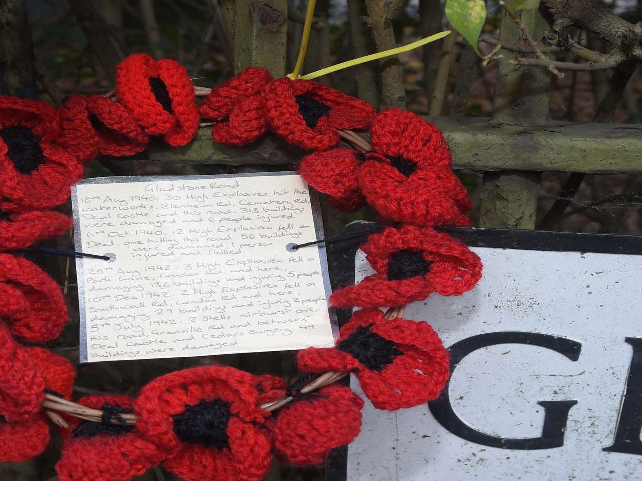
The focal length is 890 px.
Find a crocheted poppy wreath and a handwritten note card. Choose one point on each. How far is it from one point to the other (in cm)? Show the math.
Crocheted poppy wreath: pixel (196, 400), depth ~ 58.0 cm
Handwritten note card: pixel (199, 267), depth ~ 63.6 cm
Offset in the image plane ~ 8.6 cm
Depth offset = 63.6 - 58.0 = 5.6 cm
Distance = sqrt(offset in the image plane**2 + depth offset**2) = sqrt(8.6**2 + 5.6**2) = 10.3 cm
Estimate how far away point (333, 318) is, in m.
0.64
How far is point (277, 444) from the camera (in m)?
0.58
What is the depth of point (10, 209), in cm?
60.8
